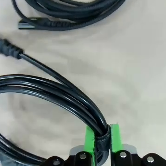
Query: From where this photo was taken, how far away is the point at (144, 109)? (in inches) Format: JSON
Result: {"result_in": 7.4}
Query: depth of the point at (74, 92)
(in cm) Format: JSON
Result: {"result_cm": 13.8}
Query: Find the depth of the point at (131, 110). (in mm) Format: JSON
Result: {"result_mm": 190}
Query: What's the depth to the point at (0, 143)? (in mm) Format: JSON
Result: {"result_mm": 178}
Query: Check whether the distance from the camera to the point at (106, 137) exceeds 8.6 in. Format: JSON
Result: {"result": false}
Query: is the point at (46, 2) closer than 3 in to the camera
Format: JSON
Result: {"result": false}
